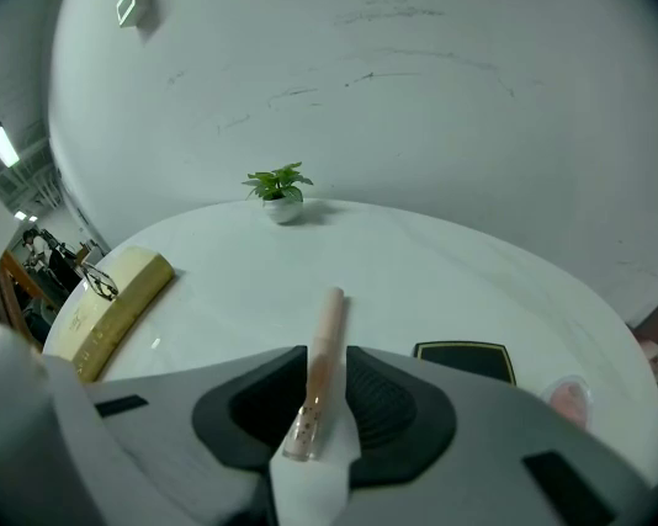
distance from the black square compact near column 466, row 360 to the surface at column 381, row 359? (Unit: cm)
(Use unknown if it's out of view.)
Approximately 5.8 cm.
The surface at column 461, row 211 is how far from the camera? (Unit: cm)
Approximately 25.9 cm.
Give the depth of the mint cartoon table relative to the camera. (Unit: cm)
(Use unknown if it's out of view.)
unknown
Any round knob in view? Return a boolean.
False
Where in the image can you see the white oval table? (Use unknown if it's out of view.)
column 418, row 269
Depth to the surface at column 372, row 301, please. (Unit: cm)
Approximately 16.0 cm.
